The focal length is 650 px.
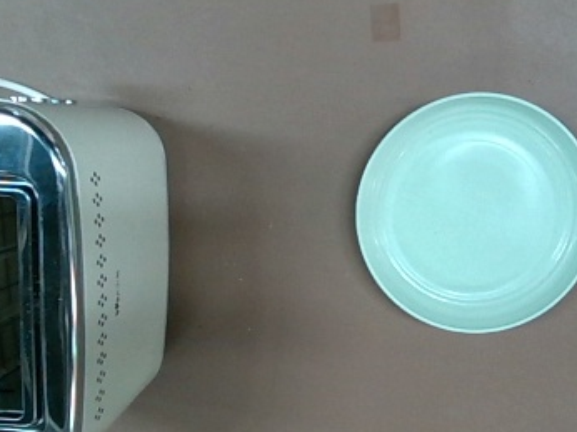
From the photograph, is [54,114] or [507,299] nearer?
[54,114]

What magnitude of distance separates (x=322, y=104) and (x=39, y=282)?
26.1 cm

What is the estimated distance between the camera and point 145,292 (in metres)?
0.509

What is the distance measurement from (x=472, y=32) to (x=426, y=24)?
0.039 meters

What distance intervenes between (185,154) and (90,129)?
0.428ft

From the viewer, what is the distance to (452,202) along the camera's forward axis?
53.2cm

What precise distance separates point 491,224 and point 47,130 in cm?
34.2

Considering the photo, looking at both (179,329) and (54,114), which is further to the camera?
(179,329)

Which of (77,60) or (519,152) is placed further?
(77,60)

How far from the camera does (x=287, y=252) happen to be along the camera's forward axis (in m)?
0.566

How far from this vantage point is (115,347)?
0.463 meters

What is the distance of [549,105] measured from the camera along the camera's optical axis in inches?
20.31

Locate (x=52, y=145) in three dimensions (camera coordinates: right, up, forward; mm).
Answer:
(-134, 40, 392)

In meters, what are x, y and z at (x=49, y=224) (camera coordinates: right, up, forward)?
(-0.139, -0.005, 0.398)

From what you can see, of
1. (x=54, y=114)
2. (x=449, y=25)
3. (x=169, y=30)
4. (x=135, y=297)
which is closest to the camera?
(x=54, y=114)

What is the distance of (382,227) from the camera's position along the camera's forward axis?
1.765 ft

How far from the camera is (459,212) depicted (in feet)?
1.747

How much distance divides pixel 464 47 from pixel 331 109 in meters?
0.121

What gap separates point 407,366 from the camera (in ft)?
1.853

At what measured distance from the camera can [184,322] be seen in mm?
589

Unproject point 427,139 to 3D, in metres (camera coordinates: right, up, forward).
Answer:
(0.115, 0.063, 0.523)

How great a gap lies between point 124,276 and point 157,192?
0.090 metres

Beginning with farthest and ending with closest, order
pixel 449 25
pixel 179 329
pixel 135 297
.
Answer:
pixel 179 329 → pixel 449 25 → pixel 135 297
